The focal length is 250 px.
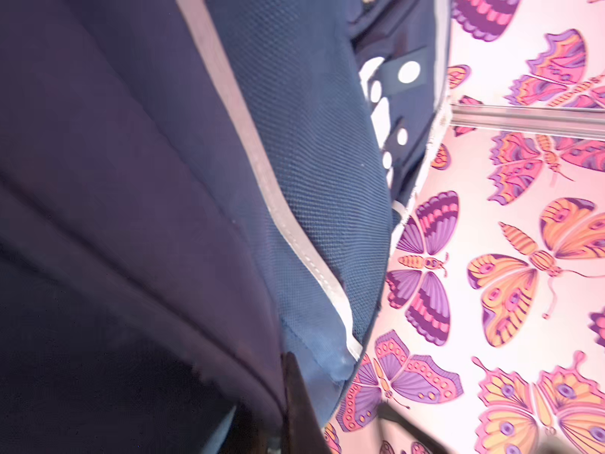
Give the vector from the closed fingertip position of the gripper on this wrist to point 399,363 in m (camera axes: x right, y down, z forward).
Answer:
(0.227, 0.242, 0.517)

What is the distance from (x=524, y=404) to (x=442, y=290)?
8.21 inches

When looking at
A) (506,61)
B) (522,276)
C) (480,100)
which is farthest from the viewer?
(480,100)

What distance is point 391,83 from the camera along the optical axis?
17.3 cm

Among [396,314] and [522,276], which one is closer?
[522,276]

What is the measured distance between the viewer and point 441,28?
0.199 metres

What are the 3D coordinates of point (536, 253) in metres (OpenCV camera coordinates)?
(0.442, 0.047, 0.537)

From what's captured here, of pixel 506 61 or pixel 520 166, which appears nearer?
pixel 506 61

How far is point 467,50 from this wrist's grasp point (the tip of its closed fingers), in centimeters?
60.3

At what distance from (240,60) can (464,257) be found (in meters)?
0.649

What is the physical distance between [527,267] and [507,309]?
8.5 cm

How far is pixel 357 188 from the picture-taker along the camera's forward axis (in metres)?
0.134

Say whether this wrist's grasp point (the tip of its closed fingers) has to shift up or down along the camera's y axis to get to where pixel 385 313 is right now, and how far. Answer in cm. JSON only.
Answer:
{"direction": "down", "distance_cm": 14.9}

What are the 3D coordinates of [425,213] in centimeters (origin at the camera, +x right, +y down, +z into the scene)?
(29.3, -3.1, 65.4)

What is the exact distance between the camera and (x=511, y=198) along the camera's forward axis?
57.6 cm

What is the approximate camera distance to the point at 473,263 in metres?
0.583

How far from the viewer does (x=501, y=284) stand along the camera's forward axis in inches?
21.75

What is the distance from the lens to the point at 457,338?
0.569 metres

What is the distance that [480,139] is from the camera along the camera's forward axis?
629mm

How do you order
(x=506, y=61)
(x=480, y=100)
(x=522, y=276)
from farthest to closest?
(x=480, y=100) > (x=522, y=276) > (x=506, y=61)

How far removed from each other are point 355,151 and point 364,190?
2.2 centimetres

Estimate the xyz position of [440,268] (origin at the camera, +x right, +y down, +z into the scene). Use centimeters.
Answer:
(30.7, 8.6, 61.3)

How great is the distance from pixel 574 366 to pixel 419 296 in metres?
0.243

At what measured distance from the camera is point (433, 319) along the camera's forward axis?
0.597 m

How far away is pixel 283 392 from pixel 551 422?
2.108ft
